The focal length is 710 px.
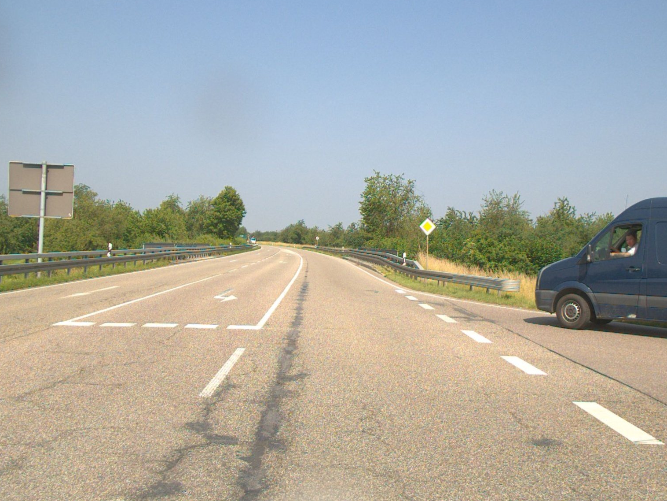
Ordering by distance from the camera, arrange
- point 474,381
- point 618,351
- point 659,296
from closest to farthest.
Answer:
1. point 474,381
2. point 618,351
3. point 659,296

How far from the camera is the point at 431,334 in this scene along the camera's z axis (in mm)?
11457

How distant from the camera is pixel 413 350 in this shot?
384 inches

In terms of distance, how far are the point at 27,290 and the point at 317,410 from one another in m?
14.6

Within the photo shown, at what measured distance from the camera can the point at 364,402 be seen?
6.61 meters

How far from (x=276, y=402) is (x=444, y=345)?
4304mm

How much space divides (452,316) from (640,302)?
11.6 ft

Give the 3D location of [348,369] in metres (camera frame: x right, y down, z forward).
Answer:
(0.18, 1.32, 8.23)

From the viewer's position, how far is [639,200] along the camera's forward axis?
13.7 metres

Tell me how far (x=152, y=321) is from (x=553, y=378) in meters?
6.98

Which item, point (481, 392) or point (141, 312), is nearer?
point (481, 392)

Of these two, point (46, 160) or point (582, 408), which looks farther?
point (46, 160)

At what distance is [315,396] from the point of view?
22.5 ft

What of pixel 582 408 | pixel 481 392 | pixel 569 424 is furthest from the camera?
pixel 481 392

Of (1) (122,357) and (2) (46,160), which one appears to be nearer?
(1) (122,357)

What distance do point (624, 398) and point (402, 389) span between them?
2215mm

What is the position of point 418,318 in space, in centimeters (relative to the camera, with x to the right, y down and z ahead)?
(165, 126, 1377)

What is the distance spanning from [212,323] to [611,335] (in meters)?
6.84

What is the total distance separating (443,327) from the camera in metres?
12.6

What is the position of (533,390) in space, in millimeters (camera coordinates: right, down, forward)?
(2068, 1372, 7294)

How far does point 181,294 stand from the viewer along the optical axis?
17.9 m

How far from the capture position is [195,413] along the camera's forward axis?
6.16 metres

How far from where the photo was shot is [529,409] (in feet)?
21.6
